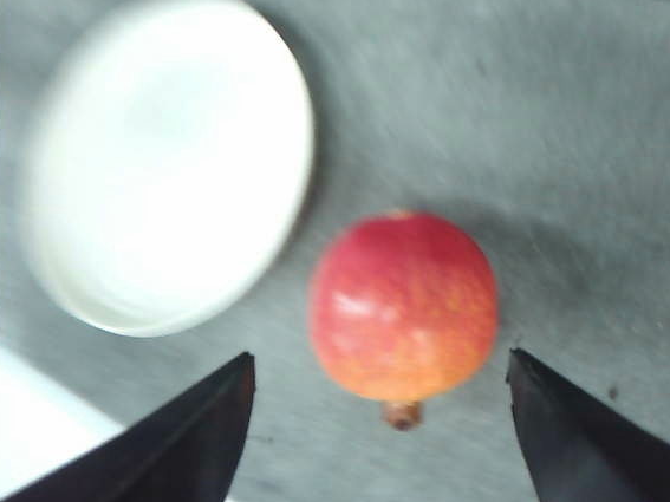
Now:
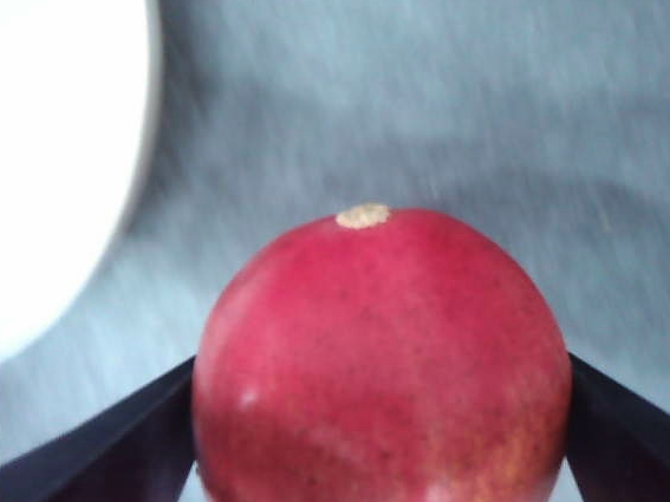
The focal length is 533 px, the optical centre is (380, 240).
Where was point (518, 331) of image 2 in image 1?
[456, 254]
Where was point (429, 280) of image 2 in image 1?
[419, 231]
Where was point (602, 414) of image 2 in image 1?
on the gripper
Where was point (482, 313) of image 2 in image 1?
[440, 244]
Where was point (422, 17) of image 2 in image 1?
[440, 147]
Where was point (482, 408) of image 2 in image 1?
[434, 273]
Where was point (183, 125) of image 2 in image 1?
[316, 202]
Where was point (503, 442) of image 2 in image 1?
[443, 288]
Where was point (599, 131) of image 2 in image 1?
[529, 199]
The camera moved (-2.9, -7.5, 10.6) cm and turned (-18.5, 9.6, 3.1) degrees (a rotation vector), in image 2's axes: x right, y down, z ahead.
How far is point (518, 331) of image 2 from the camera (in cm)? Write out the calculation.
Match in image 1: (456, 254)
Lens distortion: small
Without the rotation = (456, 254) rotated by (18.5, -9.6, -3.1) degrees = (363, 76)
Disparity in y = 76 - 331 = -255 px
Pixels from centre = 76 - 240 = -164 px
Depth = (focal length * move down - pixels from centre * move ahead) / disparity = (533 * (-7.5) - (-164) * 10.6) / (-255) = (-3997.5 - (-1738.4)) / (-255) = -2259.1 / (-255) = 8.9 cm
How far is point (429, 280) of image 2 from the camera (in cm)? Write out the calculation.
Match in image 1: (419, 231)
Lens distortion: small
Without the rotation = (419, 231) rotated by (18.5, -9.6, -3.1) degrees = (323, 51)
Disparity in y = 51 - 280 = -229 px
Pixels from centre = 51 - 240 = -189 px
Depth = (focal length * move down - pixels from centre * move ahead) / disparity = (533 * (-7.5) - (-189) * 10.6) / (-229) = (-3997.5 - (-2003.4)) / (-229) = -1994.1 / (-229) = 8.7 cm
